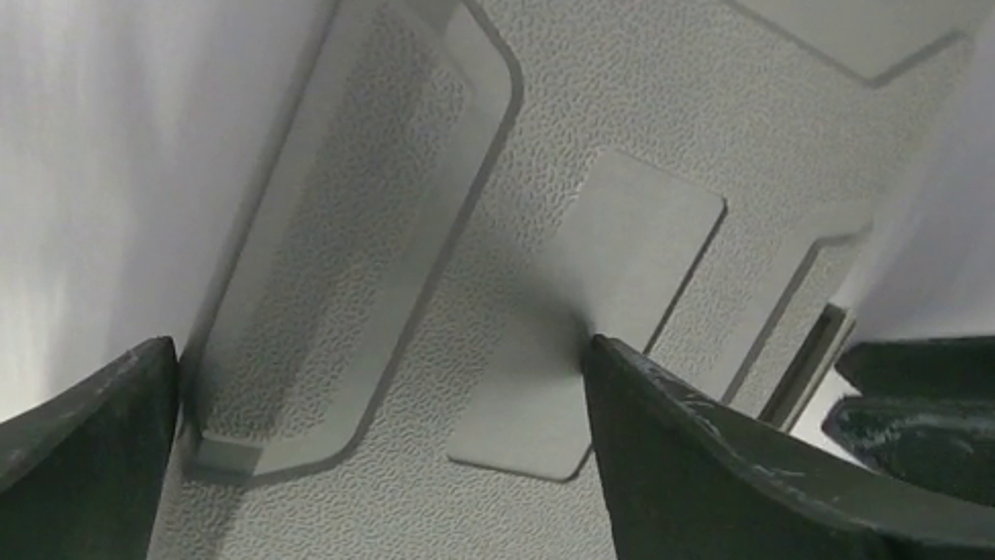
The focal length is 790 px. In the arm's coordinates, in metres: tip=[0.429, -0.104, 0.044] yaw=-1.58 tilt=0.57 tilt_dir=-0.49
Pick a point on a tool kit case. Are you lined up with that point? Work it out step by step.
Tool kit case: pixel (588, 135)
Spot straight below the gripper: (378, 336)
Gap right in the image ≈ 0.038 m
Gap up in the image ≈ 0.037 m
Image right, in the arm's axes = (cos(yaw), sin(yaw)) = (cos(-1.58), sin(-1.58)) = (-0.009, -1.000)
Image up, in the arm's axes = (-sin(yaw), cos(yaw)) = (1.000, -0.009)
Move = gap right × image right + gap up × image up = 0.038 × (-0.009, -1.000) + 0.037 × (1.000, -0.009) = (0.037, -0.038) m
New position = tip + move = (0.429, -0.104) + (0.037, -0.038) = (0.466, -0.142) m
Length of the move = √(0.037² + (-0.038)²) = 0.053 m
Lined up (within 0.02 m)? 0.053 ≥ 0.02, so no
